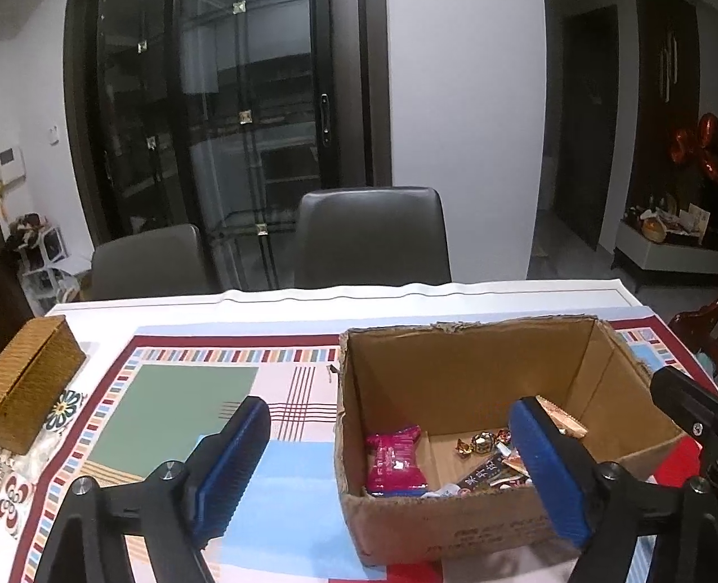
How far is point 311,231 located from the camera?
86.6 centimetres

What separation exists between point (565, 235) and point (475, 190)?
1.944 m

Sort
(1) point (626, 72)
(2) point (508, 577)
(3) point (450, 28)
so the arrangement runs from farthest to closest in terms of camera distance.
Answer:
(1) point (626, 72)
(3) point (450, 28)
(2) point (508, 577)

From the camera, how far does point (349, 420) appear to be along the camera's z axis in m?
0.225

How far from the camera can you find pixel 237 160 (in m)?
1.359

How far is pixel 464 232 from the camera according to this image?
1338 millimetres

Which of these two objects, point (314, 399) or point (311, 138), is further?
point (311, 138)

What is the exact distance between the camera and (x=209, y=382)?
444 millimetres

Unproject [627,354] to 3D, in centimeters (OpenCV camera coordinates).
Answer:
(21.7, 4.9, 21.6)

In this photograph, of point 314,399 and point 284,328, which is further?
point 284,328

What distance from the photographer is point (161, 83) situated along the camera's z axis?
118.3 cm

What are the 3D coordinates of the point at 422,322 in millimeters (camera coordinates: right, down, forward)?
(97, 48, 528)

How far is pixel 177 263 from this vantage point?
2.415 ft

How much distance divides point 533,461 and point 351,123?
1349mm

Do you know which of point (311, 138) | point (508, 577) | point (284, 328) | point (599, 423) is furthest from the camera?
point (311, 138)

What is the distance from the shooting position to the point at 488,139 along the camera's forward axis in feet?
3.737

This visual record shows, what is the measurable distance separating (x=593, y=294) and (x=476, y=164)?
0.804 m

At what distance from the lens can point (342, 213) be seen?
85.6 cm

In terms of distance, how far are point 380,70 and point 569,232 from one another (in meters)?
2.485

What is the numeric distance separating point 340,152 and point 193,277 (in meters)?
0.831

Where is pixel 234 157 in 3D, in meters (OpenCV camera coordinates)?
(-0.543, -0.578, 1.350)

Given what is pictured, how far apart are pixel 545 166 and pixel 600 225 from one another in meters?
0.989

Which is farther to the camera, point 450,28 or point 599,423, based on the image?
point 450,28
